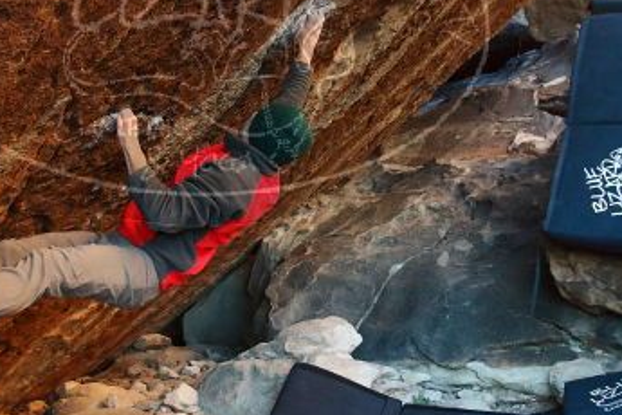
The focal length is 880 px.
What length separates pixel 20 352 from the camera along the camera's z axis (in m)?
3.63

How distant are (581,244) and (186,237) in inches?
77.1

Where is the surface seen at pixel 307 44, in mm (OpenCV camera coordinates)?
(-18, -545, 2984)

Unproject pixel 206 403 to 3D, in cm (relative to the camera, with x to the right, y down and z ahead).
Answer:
(-49, 91, 405)

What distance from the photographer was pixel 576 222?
13.0 ft

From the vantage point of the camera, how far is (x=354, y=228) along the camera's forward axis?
5.22 meters

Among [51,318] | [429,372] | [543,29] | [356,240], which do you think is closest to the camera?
[51,318]

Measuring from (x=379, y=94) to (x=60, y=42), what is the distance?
9.10ft

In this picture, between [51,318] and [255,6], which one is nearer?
[255,6]

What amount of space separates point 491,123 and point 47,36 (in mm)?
4475

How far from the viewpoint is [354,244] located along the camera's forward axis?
501 centimetres

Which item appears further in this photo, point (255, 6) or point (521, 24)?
point (521, 24)

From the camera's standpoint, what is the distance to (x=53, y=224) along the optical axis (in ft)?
9.48

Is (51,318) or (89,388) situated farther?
(89,388)

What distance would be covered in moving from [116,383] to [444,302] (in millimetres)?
1794

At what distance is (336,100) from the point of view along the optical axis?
4170mm

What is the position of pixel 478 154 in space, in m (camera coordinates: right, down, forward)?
(1.03, -0.33, 5.68)

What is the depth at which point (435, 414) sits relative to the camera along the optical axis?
12.5 feet

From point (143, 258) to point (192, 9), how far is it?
761 millimetres

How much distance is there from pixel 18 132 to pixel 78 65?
243mm

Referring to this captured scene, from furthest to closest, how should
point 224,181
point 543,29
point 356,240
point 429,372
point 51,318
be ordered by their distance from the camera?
point 543,29, point 356,240, point 429,372, point 51,318, point 224,181

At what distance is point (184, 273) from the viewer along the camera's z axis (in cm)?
278

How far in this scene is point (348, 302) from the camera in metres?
4.69
